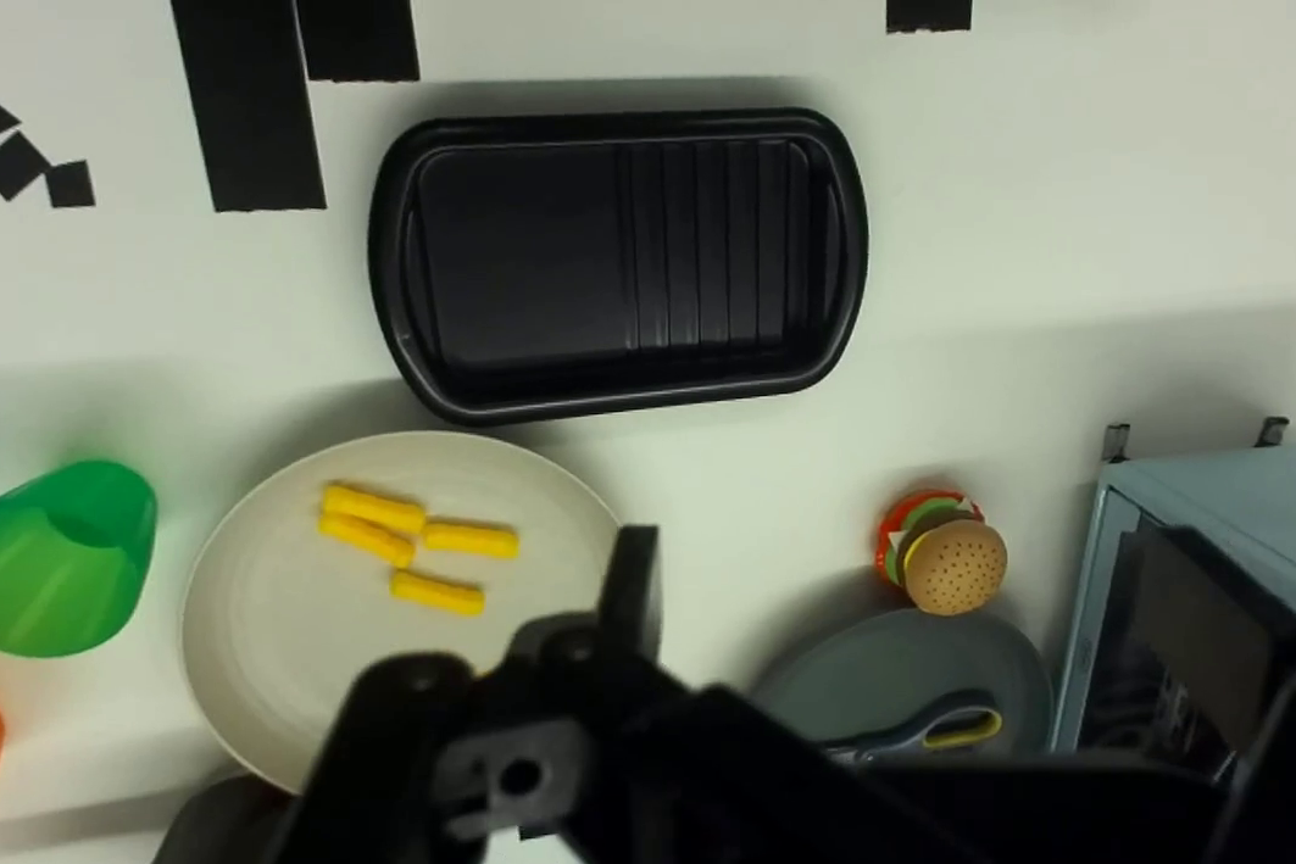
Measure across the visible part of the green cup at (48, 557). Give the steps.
Actual size ~ 8.4 cm
Opposite edges: (48, 473), (48, 658)
Apparent size = 658 - 473 = 185 px
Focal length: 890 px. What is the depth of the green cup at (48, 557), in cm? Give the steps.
Distance from the camera = focal length * actual size / apparent size = 890 * 8.4 / 185 = 40.4 cm
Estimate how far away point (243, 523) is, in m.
0.46
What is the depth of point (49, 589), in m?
0.42
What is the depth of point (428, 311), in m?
0.45
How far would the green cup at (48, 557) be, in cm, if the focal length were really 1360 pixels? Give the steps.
Distance from the camera = focal length * actual size / apparent size = 1360 * 8.4 / 185 = 61.8 cm
